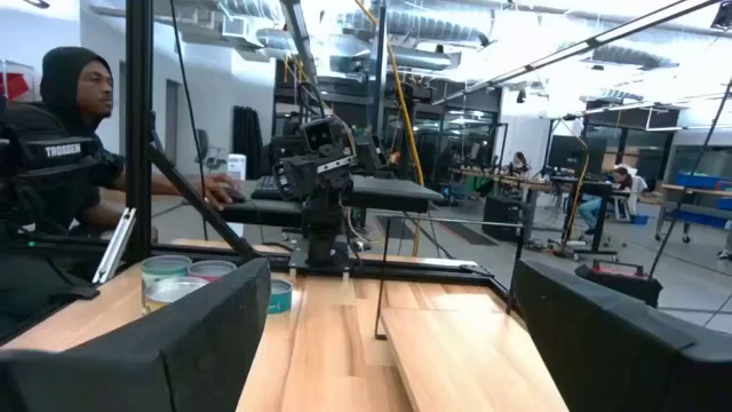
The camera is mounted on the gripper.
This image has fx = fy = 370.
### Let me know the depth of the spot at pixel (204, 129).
192 inches

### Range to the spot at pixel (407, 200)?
47 inches

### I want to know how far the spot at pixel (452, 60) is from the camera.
193 inches

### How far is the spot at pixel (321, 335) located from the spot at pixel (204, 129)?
195 inches

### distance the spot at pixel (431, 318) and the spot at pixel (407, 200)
27 inches

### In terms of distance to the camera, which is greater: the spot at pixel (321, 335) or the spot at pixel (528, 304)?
the spot at pixel (321, 335)

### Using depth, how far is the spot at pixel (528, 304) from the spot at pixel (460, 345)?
15 inches

